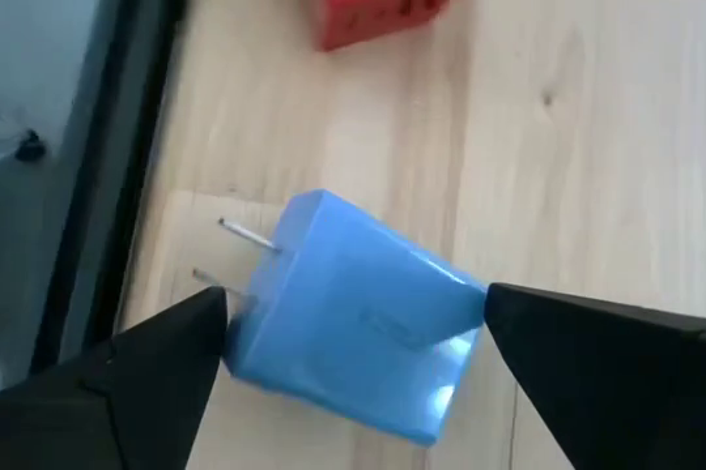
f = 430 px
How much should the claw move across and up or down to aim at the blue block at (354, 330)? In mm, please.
3 mm to the left, 0 mm down
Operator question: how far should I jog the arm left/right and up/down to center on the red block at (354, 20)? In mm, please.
1 mm to the left, 72 mm up
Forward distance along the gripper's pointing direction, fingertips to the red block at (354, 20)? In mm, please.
50 mm
